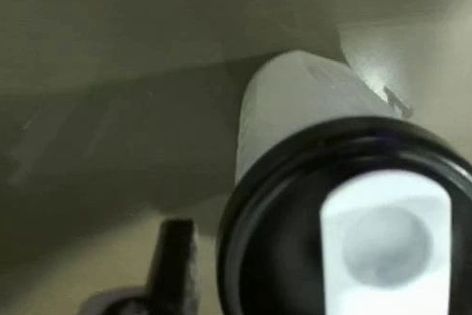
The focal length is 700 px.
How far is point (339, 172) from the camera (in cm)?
20.3
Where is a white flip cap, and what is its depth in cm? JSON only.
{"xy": [384, 214], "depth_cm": 19.5}
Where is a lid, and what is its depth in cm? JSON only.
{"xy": [270, 238], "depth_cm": 21.3}
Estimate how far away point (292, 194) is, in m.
0.207
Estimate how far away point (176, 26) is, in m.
0.380
